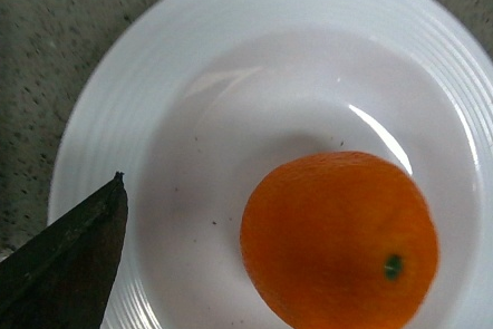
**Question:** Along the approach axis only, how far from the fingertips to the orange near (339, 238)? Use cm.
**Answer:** The orange near (339, 238) is 2.2 cm ahead.

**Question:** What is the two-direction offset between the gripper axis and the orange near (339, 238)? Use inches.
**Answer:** It's 0.5 in right and 1.4 in down.

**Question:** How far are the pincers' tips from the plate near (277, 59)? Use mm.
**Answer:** It's 109 mm.

